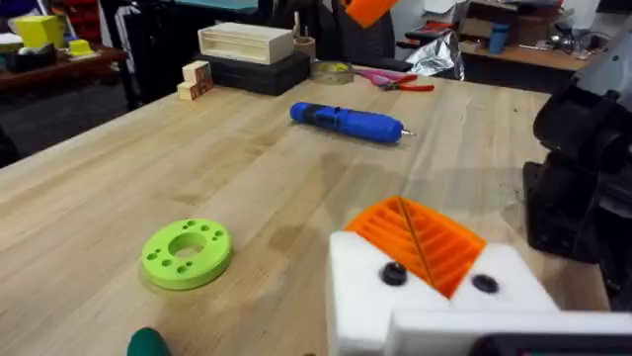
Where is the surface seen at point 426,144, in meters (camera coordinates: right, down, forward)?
(0.192, -0.063, 0.612)

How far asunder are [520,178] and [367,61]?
76.4cm

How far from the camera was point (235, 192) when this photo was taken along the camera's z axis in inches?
19.07

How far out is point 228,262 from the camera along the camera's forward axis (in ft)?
1.227

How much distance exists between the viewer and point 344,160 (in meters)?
0.561

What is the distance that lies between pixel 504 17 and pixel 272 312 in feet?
6.600

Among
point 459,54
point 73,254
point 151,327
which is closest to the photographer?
point 151,327

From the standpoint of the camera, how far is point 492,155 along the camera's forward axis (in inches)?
23.02

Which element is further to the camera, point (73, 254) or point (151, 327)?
point (73, 254)

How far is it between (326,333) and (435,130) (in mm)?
468

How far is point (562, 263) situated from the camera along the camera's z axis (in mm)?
393

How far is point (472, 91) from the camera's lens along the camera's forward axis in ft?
2.767

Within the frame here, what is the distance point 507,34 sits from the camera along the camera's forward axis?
1.748 meters

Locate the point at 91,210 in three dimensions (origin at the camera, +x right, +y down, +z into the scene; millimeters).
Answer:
(-276, 35, 447)

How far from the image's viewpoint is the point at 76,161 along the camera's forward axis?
540 mm

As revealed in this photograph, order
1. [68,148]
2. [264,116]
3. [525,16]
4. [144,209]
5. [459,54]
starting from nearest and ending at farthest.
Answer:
[144,209]
[68,148]
[264,116]
[459,54]
[525,16]

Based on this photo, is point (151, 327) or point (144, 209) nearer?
point (151, 327)

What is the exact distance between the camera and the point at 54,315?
1.056 ft

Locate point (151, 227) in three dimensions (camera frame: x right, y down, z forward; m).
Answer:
(-0.190, 0.054, 0.422)

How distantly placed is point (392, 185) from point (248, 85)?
443 mm

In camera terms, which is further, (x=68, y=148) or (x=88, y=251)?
(x=68, y=148)

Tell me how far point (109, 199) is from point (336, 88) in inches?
21.38

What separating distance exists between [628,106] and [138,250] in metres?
0.510
